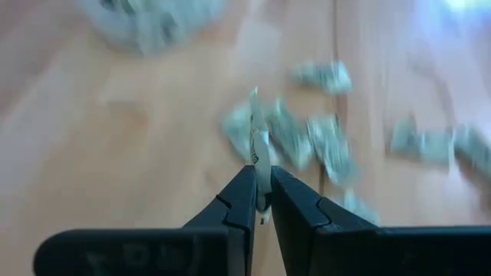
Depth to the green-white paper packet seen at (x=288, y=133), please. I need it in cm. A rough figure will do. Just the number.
19

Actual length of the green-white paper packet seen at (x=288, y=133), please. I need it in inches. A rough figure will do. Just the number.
2

